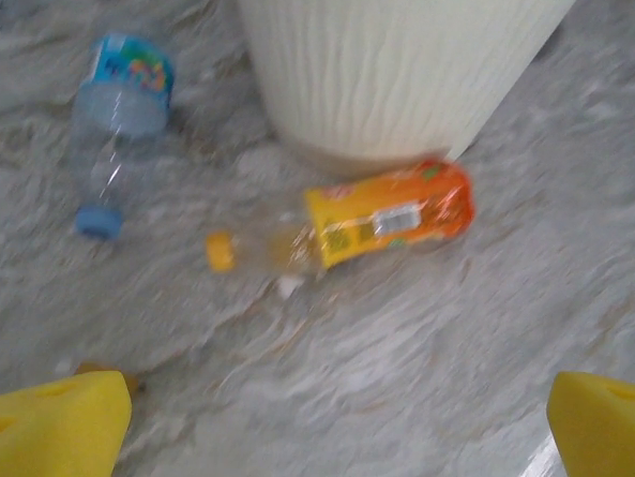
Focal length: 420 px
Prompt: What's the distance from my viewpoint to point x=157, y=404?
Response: 0.309 m

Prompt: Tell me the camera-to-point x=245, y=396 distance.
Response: 0.311 m

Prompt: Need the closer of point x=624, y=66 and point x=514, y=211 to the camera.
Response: point x=514, y=211

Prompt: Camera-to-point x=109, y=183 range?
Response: 0.332 m

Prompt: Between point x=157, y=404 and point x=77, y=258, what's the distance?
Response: 0.138 m

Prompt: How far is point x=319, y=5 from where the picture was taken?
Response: 0.210 m

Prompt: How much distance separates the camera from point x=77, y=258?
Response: 0.350 m

